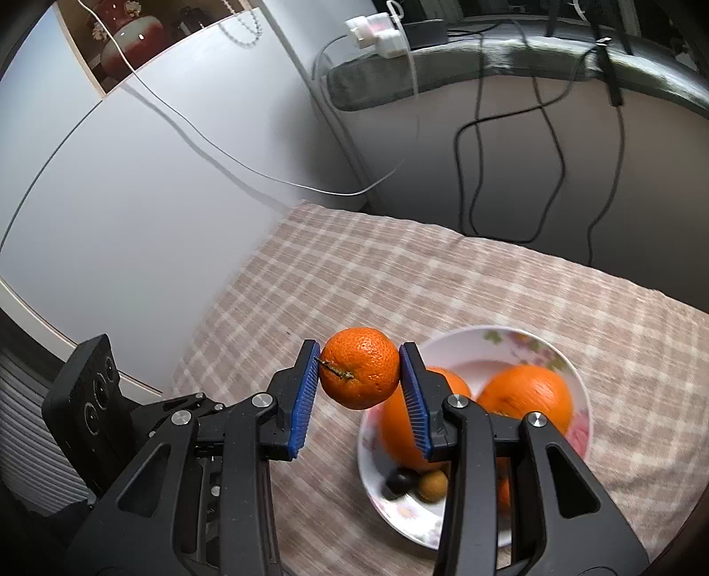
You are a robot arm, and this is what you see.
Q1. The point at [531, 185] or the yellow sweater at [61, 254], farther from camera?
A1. no yellow sweater in this image

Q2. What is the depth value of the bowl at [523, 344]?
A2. 17.7 cm

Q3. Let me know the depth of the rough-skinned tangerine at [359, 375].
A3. 10.2 cm

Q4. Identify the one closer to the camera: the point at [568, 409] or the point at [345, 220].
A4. the point at [568, 409]

